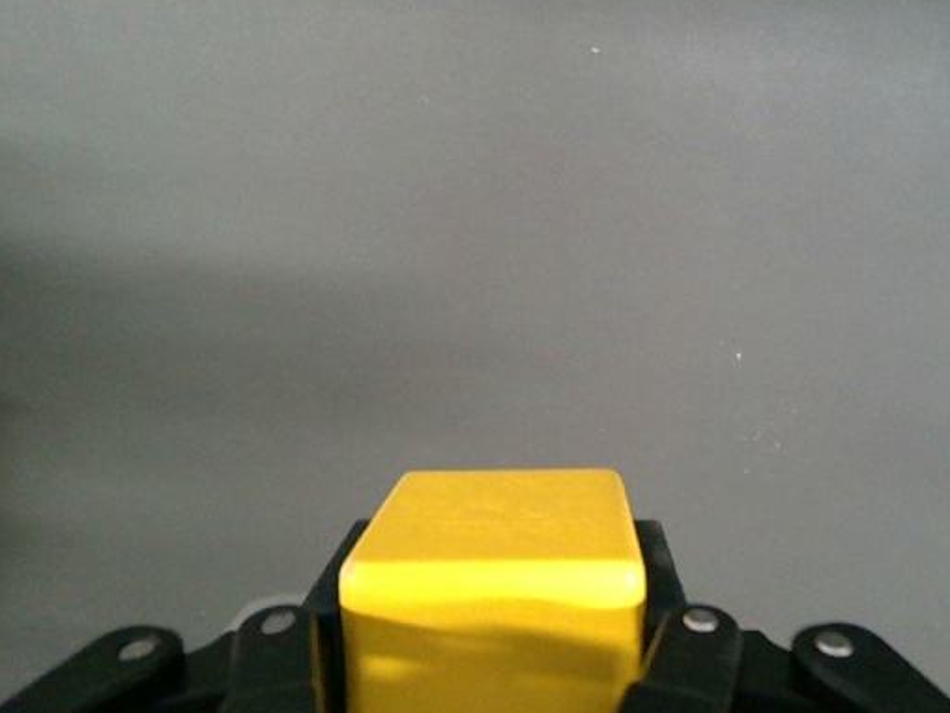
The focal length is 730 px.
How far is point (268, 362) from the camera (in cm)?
58.8
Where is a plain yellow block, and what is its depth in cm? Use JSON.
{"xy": [494, 584], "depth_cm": 11.2}
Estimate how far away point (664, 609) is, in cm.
12.1
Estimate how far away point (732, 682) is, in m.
0.099
